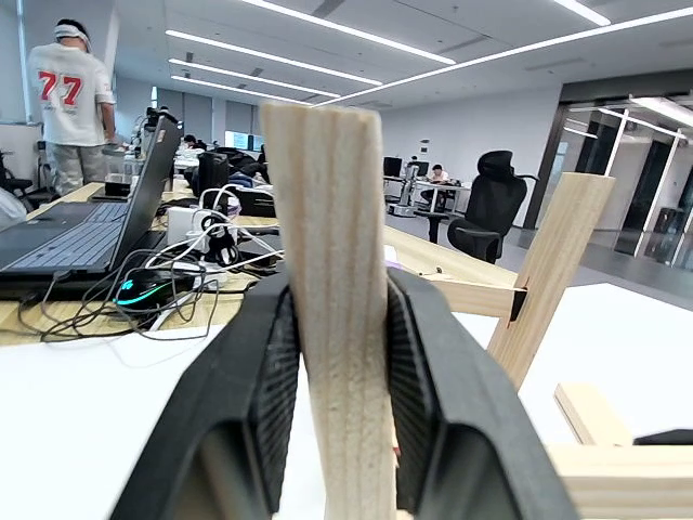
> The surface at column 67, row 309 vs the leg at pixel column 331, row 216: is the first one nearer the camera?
no
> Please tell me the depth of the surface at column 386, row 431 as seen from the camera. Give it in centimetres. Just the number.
8.9
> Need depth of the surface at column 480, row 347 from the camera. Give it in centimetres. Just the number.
6.1
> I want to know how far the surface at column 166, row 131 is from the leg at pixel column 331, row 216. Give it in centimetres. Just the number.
64.9
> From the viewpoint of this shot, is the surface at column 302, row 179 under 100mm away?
yes
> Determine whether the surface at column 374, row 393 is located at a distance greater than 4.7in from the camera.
no
